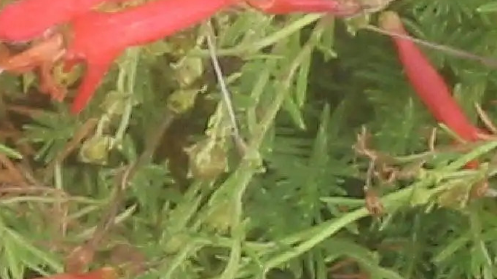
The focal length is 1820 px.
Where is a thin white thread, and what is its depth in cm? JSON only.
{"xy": [224, 90], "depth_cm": 20.2}
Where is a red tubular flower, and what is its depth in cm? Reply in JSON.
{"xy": [152, 27], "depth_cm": 19.2}
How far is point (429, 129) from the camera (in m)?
0.245
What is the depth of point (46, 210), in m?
0.242
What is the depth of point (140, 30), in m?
0.192
